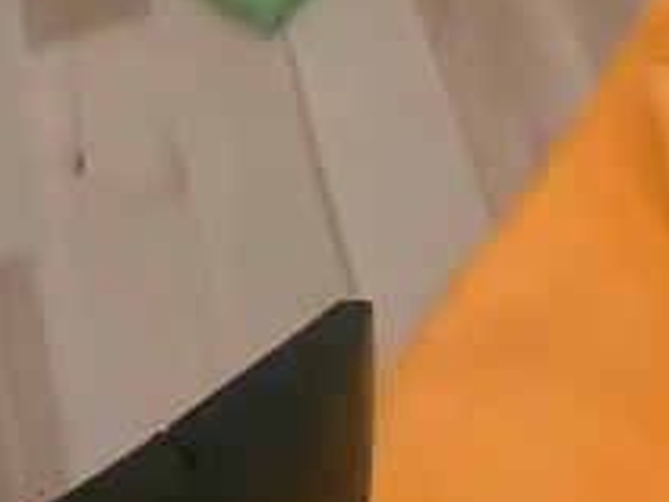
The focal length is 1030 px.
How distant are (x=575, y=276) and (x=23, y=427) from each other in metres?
0.167

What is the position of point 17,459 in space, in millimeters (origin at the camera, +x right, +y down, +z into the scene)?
(-90, 59, 314)

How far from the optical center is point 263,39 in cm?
34.7

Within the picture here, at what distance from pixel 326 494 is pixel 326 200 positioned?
0.795 feet

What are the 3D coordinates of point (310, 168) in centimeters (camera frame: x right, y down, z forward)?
(-0.7, -2.6, 32.6)

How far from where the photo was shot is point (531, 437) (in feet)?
0.911

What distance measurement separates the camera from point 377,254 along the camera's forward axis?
31.1 cm

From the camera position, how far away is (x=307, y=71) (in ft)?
1.112

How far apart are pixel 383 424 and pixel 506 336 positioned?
0.042 meters

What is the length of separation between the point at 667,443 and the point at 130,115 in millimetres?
199

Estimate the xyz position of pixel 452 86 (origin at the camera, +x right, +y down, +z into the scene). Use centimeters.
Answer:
(3.8, -5.3, 32.5)

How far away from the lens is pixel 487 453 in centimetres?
27.9

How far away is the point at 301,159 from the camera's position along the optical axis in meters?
0.328

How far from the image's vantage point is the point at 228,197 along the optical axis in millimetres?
328

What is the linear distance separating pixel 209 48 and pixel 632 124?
0.473 ft

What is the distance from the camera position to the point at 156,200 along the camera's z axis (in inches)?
13.17

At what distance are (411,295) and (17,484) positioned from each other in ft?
0.410

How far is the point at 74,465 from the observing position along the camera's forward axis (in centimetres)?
31.0
